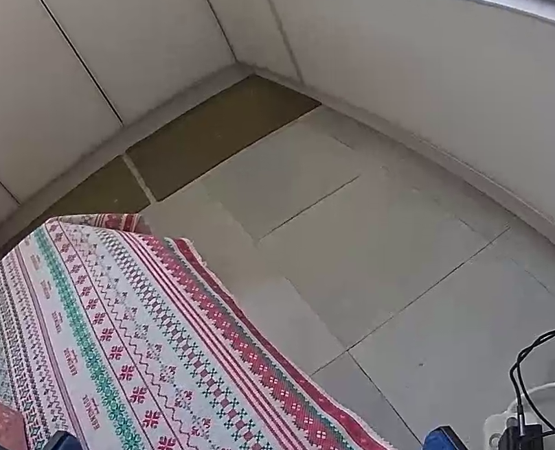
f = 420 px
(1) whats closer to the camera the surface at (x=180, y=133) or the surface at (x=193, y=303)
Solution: the surface at (x=193, y=303)
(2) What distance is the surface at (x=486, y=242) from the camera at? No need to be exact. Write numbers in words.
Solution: sixty-three centimetres
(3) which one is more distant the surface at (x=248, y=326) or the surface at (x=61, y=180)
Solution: the surface at (x=61, y=180)
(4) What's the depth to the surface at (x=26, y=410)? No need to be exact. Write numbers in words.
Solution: thirty-four centimetres
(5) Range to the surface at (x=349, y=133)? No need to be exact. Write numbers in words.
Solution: ninety-five centimetres
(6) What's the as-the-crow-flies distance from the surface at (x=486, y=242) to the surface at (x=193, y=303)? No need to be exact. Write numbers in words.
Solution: forty-nine centimetres
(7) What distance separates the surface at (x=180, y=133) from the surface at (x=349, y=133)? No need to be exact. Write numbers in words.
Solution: fifty-three centimetres
